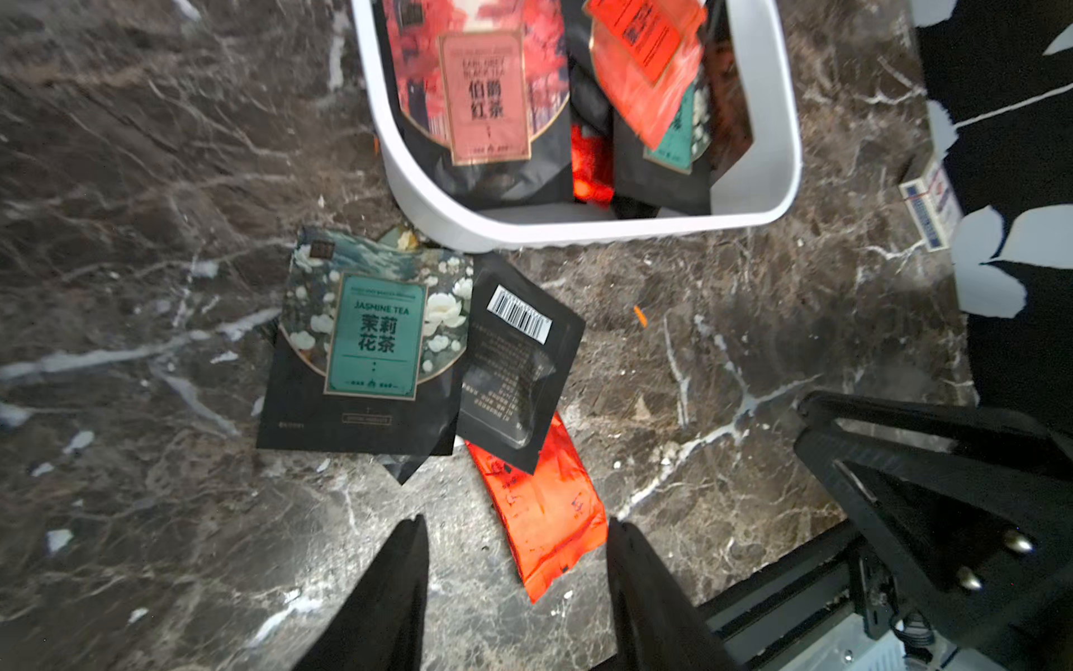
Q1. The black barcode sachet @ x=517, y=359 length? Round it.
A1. 9 centimetres.

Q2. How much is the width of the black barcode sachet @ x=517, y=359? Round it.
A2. 6 centimetres.

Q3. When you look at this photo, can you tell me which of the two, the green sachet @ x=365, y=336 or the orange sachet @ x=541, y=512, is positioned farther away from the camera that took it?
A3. The orange sachet.

